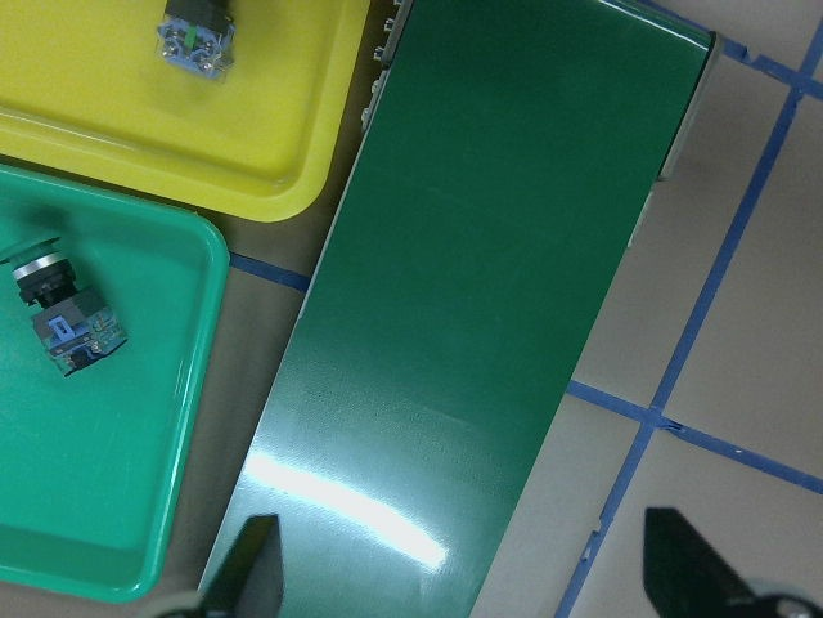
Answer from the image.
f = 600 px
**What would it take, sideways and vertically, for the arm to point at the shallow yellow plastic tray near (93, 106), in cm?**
Left by 20.4 cm, up by 15.6 cm.

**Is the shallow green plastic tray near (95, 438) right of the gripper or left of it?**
Left.

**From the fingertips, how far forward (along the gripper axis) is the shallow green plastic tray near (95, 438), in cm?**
21.9 cm.

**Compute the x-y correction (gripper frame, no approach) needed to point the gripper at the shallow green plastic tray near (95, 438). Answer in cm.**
Left by 21.7 cm, down by 5.0 cm.

